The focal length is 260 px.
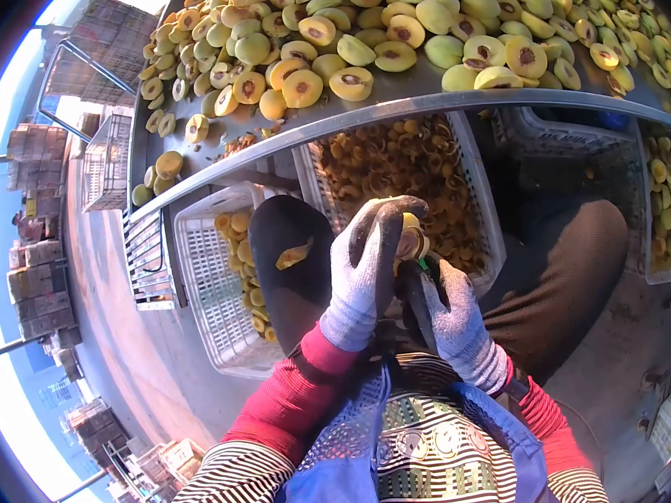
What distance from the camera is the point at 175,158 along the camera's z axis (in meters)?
0.451

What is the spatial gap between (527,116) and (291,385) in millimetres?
596

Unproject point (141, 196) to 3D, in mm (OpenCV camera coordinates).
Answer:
(-488, -140, 498)

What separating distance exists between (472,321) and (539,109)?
42.9 centimetres

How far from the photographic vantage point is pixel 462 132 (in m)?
0.403

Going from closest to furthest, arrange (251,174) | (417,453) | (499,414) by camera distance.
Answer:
(499,414)
(417,453)
(251,174)

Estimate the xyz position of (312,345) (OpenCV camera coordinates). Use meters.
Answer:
(-0.024, 0.094, 0.247)

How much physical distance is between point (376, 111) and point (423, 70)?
129mm

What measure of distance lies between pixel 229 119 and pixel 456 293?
476 millimetres

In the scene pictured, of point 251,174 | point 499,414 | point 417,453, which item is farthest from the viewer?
point 251,174

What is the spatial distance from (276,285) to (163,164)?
1.182 ft

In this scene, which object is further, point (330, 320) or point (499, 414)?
point (330, 320)

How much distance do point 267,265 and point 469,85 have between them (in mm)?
400

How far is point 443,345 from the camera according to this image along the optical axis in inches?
8.02

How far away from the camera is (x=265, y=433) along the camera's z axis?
228mm

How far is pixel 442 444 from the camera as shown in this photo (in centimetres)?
17.6

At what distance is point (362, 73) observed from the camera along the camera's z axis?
300 mm

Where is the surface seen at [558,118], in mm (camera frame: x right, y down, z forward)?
(412, -260, 295)

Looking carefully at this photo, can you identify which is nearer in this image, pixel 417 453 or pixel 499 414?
pixel 499 414

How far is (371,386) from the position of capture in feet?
0.738

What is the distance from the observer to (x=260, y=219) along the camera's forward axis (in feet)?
1.385

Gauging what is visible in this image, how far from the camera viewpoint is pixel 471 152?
392mm
